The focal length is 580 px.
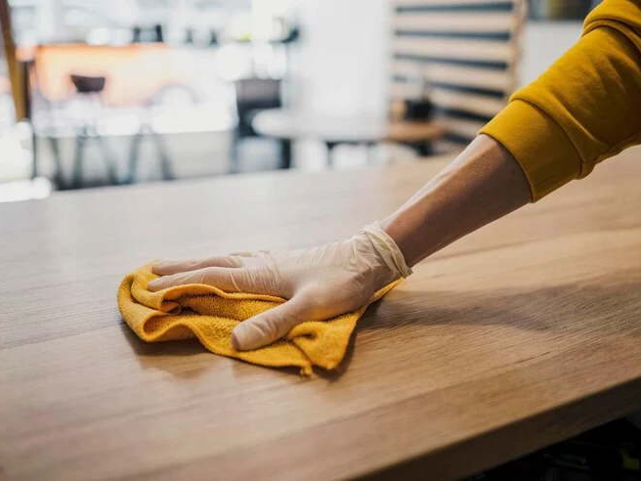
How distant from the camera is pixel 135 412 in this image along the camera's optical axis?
0.52m

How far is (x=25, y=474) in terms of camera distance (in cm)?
45

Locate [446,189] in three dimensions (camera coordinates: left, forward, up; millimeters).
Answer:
(-155, 711, 63)

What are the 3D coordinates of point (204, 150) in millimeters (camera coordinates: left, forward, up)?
(1094, 5520, 855)

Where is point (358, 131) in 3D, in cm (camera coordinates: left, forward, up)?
(-20, 314, 59)

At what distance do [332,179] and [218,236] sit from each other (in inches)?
17.3

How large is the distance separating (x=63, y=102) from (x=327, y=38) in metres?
2.40

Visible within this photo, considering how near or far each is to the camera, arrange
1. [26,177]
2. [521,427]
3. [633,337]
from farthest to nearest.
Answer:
[26,177], [633,337], [521,427]

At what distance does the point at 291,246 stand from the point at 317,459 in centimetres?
47

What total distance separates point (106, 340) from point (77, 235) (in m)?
0.39

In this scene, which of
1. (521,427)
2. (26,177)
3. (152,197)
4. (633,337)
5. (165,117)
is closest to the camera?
(521,427)

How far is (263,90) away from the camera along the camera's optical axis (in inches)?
168

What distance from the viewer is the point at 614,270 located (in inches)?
33.2

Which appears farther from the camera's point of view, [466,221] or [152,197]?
[152,197]

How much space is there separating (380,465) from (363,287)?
0.89ft

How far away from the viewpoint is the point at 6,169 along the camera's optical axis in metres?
2.77

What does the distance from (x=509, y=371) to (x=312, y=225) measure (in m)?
0.50

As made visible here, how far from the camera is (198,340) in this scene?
65cm

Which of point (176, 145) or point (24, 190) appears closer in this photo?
point (24, 190)

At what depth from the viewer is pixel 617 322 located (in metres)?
0.69

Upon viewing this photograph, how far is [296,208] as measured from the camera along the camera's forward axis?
3.65ft

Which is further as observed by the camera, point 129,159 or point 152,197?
point 129,159

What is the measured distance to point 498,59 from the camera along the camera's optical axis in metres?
3.47
